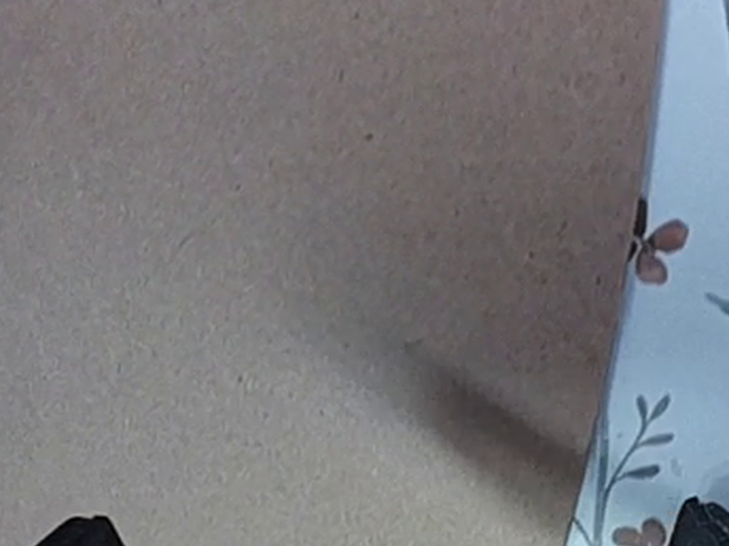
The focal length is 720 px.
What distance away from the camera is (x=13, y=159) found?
193 millimetres

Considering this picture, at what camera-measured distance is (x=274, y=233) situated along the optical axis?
137mm

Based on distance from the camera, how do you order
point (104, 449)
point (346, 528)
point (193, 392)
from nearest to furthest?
1. point (346, 528)
2. point (193, 392)
3. point (104, 449)

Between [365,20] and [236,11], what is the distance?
0.032m

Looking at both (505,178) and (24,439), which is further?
(24,439)

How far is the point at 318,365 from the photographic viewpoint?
0.135 meters

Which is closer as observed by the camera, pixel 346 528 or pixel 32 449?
pixel 346 528

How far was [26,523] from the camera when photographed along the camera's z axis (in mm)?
219

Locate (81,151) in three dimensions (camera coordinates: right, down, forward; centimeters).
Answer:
(-7.2, -3.0, 17.2)

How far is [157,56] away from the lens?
5.95 inches

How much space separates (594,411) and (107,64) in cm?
13.3

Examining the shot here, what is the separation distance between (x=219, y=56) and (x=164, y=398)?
0.258ft

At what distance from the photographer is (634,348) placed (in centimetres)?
10.1

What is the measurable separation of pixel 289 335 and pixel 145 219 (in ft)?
0.157

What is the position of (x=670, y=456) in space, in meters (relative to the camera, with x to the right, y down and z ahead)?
(0.045, 0.028, 0.099)

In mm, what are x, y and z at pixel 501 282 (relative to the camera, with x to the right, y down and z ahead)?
(21, 2, 112)

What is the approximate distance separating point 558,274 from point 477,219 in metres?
0.016

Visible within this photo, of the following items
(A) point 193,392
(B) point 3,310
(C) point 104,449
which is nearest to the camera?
(A) point 193,392

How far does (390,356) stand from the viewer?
125 millimetres

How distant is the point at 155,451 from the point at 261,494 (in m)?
0.034

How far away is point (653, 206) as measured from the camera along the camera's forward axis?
97 millimetres

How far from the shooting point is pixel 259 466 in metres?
0.147

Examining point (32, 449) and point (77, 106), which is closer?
point (77, 106)
